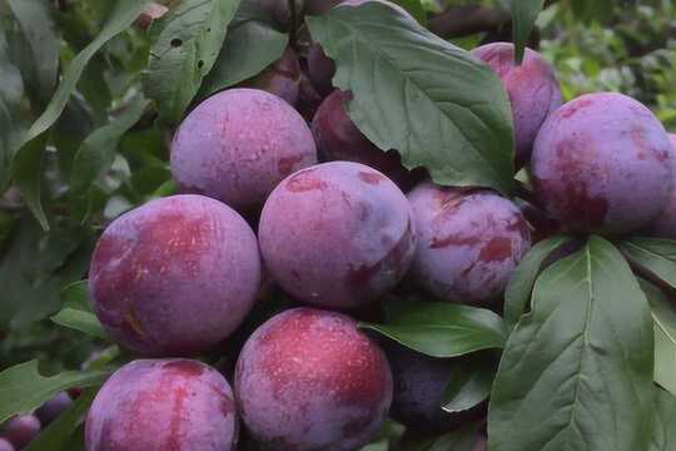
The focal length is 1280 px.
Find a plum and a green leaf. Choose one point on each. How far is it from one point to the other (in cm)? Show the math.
Plum: pixel (174, 276), depth ≈ 35.2 cm
Green leaf: pixel (445, 328), depth ≈ 35.7 cm
Gap across the image ≈ 7.6 cm
Depth gap = 35.7 - 35.2 = 0.5 cm
Straight-line distance = √(gap across the image² + depth gap²) = √(7.6² + 0.5²) = 7.6 cm
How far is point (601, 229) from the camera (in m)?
0.38
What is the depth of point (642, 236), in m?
0.39
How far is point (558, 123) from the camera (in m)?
0.38
